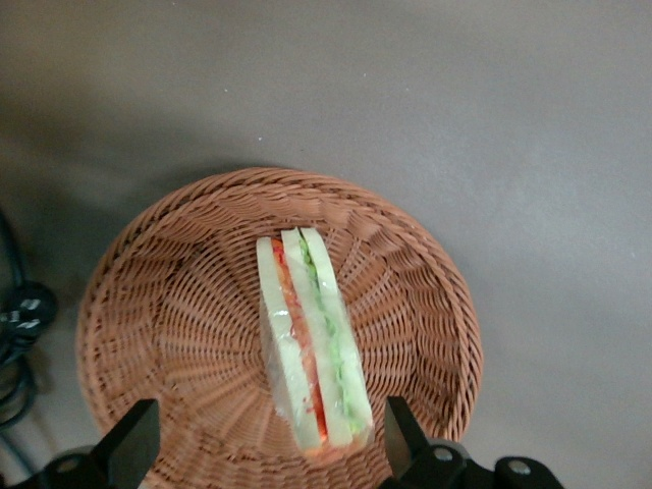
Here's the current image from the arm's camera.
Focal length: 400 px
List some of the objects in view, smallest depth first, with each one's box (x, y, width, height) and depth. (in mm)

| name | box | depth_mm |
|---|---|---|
| wrapped sandwich | [257, 228, 117, 232] | 226 |
| brown wicker basket | [76, 168, 406, 320] | 321 |

